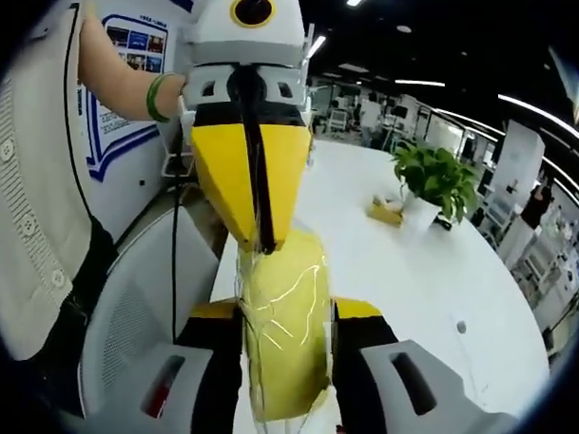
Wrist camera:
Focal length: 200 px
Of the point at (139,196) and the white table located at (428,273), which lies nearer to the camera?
The white table located at (428,273) is the nearer one.
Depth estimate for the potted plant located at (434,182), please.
Roughly 0.50 m.
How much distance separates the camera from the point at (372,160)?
Depth: 1.39 m.
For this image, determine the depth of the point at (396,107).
About 4.46 m.
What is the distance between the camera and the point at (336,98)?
Roughly 4.87 m from the viewpoint.
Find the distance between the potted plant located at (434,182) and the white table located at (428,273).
Close to 0.28 m.
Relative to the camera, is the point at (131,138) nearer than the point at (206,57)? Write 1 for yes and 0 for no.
0
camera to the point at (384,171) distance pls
1.22 m or so.
